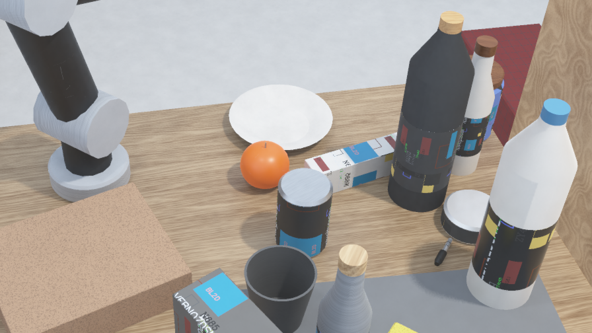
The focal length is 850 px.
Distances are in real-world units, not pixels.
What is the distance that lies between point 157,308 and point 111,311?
0.067 meters

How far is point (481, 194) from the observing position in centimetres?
124.8

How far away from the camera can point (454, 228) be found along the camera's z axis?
1211 millimetres

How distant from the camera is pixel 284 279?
3.635ft

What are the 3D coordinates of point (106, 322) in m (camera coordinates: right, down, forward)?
(-0.235, 0.193, 1.054)

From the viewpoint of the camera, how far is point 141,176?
1.290m

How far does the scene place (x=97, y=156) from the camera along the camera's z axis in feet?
3.897

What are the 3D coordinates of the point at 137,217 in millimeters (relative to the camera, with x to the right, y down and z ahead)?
(-214, 68, 1148)

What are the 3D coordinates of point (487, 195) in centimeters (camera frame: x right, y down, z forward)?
(28.1, 4.3, 124.7)

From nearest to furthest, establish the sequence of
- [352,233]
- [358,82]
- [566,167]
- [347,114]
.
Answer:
[566,167] → [352,233] → [347,114] → [358,82]

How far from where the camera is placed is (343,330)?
92.4 centimetres

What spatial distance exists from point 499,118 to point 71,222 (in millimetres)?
1472

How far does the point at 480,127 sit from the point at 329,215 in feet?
0.929

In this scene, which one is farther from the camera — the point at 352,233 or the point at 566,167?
the point at 352,233

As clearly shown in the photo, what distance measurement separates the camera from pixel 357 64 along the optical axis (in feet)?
9.681

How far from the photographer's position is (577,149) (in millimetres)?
1431

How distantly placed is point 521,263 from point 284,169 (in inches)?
14.60

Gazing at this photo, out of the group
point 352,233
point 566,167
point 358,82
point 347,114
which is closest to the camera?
point 566,167

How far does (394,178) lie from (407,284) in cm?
17.3

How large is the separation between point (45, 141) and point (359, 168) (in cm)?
49.4

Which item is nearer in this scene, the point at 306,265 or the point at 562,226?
the point at 306,265

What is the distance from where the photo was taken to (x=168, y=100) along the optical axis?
2.751m

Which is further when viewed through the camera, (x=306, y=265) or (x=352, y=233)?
(x=352, y=233)
